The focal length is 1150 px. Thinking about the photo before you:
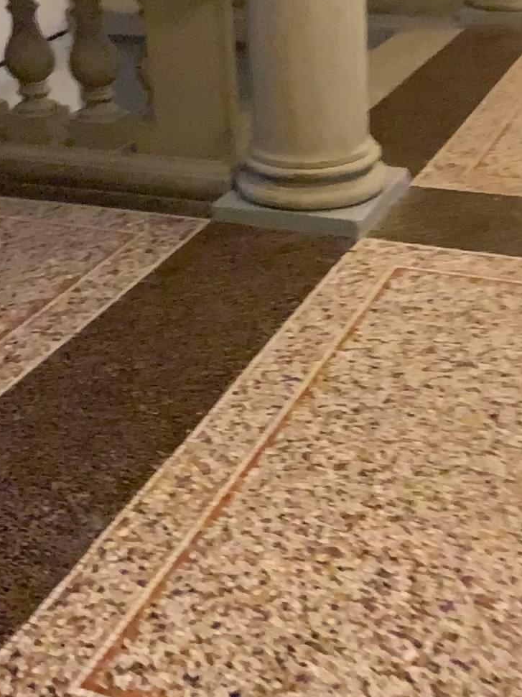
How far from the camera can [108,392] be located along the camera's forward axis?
287 cm

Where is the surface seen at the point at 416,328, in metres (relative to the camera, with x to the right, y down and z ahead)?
(0.42, -0.05, 3.07)

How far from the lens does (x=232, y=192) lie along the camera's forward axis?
3.90 m

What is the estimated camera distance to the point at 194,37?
12.5ft

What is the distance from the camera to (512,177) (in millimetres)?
4033

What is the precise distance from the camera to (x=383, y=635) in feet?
6.78

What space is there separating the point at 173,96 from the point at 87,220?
518 millimetres

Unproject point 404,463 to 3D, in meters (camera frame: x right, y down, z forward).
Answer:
(0.32, 0.25, 2.53)

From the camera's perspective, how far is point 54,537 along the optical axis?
238cm

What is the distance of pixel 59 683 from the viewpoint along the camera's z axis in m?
2.03

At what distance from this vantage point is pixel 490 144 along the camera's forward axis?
14.3ft

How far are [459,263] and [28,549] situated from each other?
163cm

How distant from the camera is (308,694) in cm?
196

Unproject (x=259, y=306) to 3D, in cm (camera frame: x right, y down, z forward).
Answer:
(0, -12, 324)
